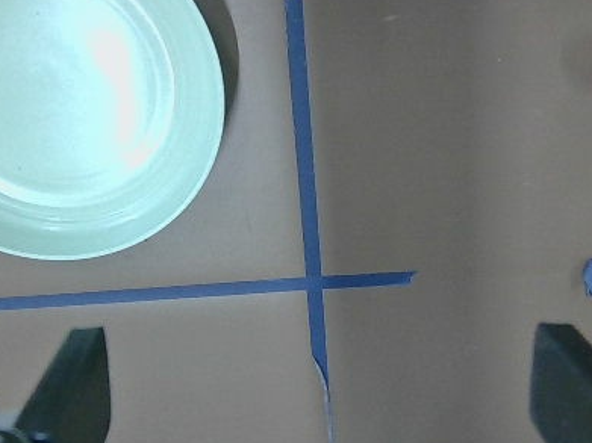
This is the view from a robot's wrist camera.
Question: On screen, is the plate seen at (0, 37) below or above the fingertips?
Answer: The plate seen at (0, 37) appears above the fingertips in the picture.

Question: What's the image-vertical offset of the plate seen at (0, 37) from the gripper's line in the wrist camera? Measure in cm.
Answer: 6.3 centimetres up.

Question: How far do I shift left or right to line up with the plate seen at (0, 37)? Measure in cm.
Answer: For the plate seen at (0, 37): 15.7 centimetres to the left.

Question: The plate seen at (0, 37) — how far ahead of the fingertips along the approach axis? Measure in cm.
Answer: 22.6 centimetres in the pointing direction.

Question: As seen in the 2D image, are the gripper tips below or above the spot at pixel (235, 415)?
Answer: In the 2D image, the gripper tips are above the spot at pixel (235, 415).

